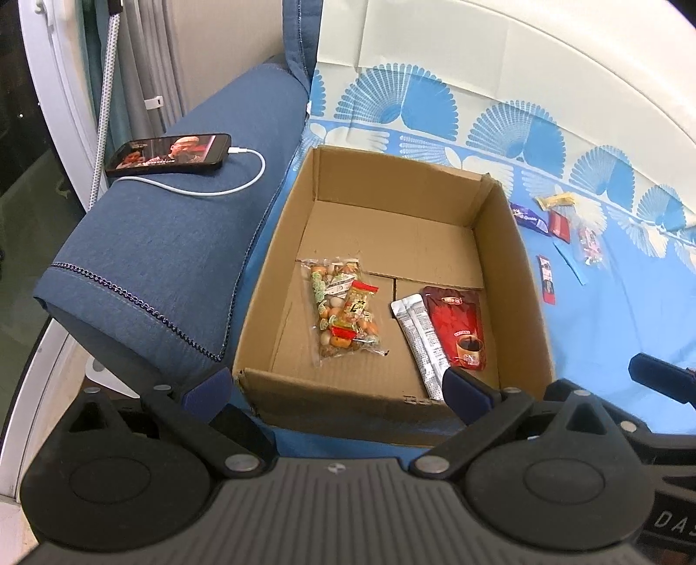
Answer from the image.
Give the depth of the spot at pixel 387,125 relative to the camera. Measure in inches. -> 24.6
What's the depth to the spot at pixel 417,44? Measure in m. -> 0.529
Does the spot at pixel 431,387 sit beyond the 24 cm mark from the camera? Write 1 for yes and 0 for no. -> 1
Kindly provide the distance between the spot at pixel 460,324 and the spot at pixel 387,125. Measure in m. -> 0.466
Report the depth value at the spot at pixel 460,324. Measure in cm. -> 38.1
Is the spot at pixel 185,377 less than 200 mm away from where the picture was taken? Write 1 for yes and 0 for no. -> 0
